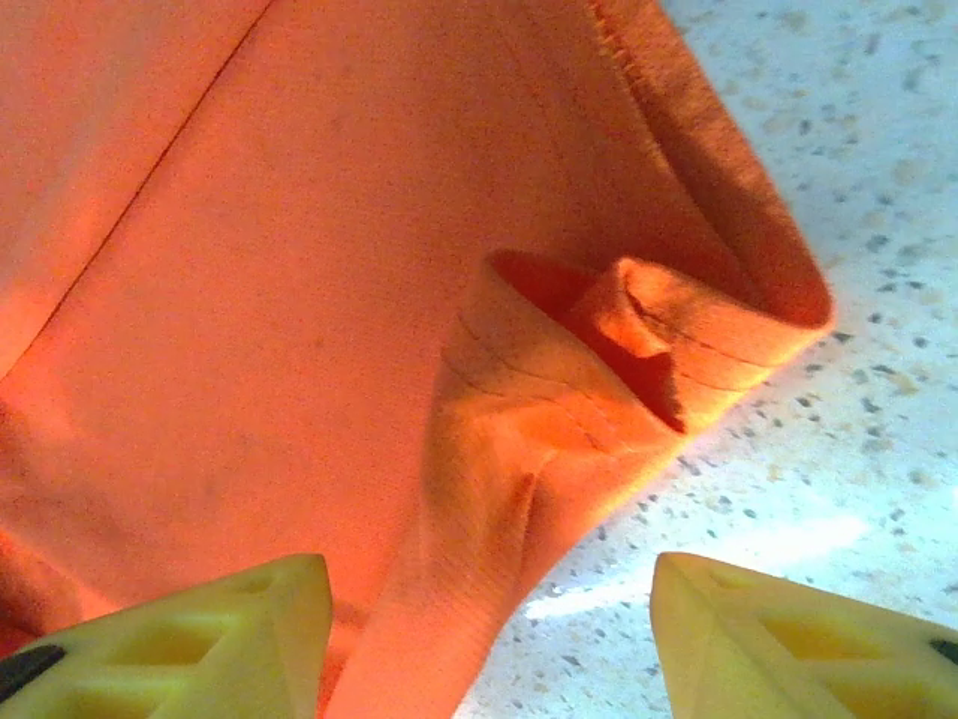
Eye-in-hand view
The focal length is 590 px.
Input: What vertical offset, in the gripper frame, lies between the orange t-shirt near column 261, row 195 and the gripper's approach axis? [cm] Just the number. Positive means up.
Output: 4.4
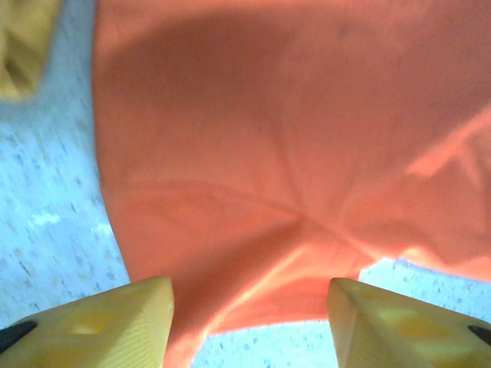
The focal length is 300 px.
Input: What vertical offset, in the gripper frame, lies between the orange t-shirt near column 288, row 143 and the gripper's approach axis? [cm] Just the number. Count up as positive.
Output: 1.5
